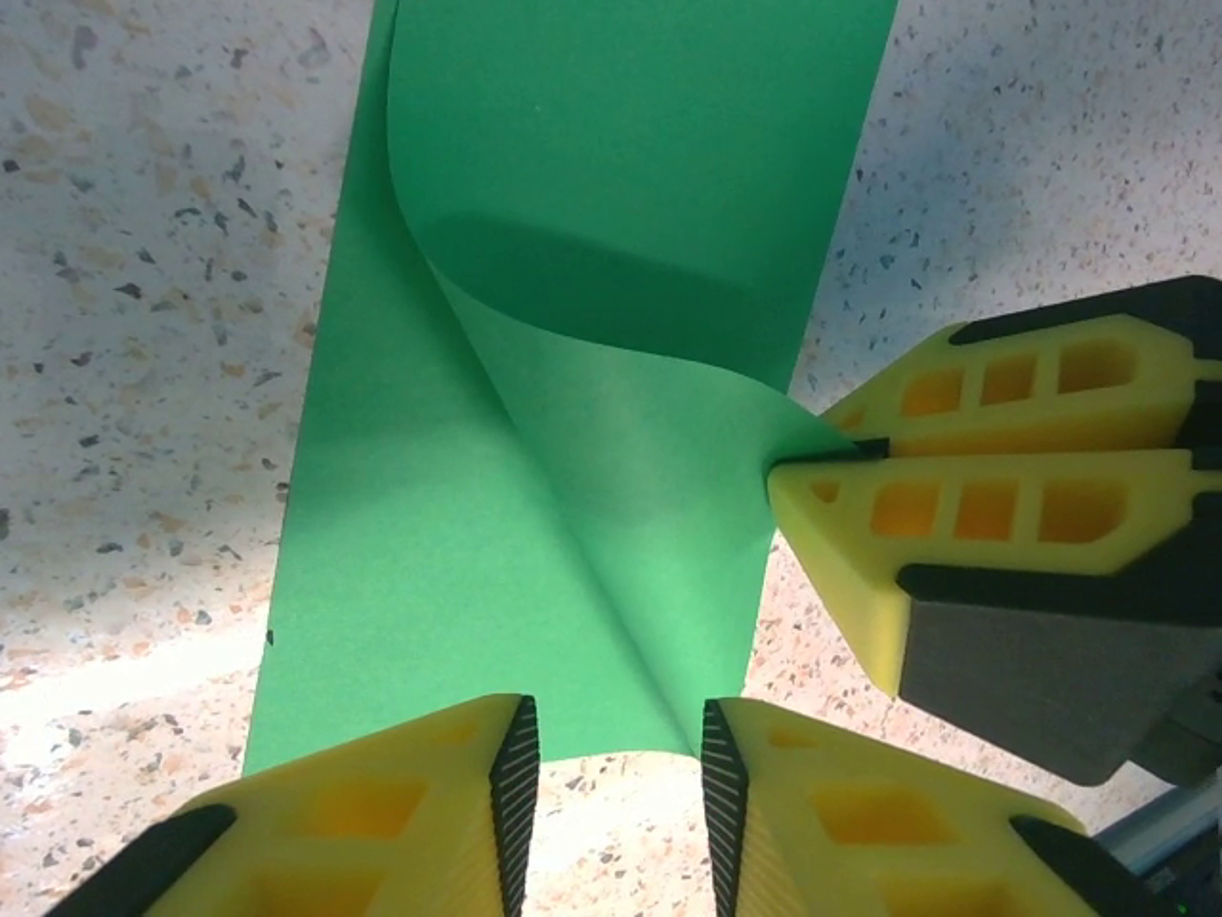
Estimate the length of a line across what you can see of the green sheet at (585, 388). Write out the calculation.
Physical span ≈ 8.3 cm
Edge pixels: (317, 345), (826, 427)
Apparent span = sqrt((826 - 317)^2 + (427 - 345)^2) = 516 px
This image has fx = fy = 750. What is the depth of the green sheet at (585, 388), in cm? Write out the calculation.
Depth = focal length * physical span / apparent span = 750 * 8.3 / 516 = 12.1 cm
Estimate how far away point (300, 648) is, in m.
0.124
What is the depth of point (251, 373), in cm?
10.9
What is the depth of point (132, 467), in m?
0.105
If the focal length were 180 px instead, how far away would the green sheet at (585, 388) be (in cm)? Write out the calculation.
Depth = focal length * physical span / apparent span = 180 * 8.3 / 516 = 2.9 cm
